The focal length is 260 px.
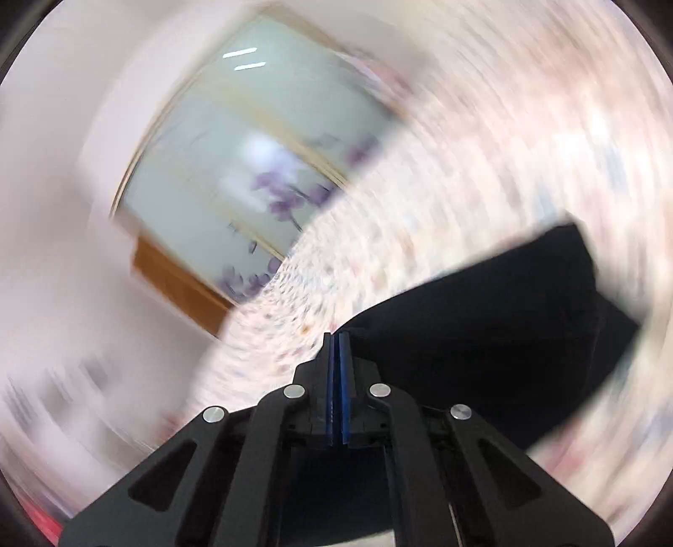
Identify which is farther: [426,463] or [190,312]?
[190,312]

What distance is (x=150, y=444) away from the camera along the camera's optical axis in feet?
4.923

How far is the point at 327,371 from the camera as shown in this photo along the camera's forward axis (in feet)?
0.304

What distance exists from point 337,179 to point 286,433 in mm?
2140

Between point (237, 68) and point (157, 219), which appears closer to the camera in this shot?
point (237, 68)

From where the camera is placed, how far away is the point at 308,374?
0.092 meters

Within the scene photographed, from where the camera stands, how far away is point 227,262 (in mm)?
2302

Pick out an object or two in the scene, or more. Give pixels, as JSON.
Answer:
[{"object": "pants", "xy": [483, 328]}]

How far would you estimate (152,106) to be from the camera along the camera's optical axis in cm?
156.7

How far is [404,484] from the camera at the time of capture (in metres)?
0.042

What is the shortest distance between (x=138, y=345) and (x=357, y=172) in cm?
288.9

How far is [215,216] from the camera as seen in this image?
211.3cm

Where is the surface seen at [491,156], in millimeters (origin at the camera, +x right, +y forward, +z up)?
(283, 378, 214)

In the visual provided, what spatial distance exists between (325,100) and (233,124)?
784 mm

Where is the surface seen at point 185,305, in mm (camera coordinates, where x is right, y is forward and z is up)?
(-2015, 3043, -416)

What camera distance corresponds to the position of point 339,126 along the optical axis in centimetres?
185.6

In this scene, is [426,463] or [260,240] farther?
[260,240]

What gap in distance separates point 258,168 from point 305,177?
1.307 feet
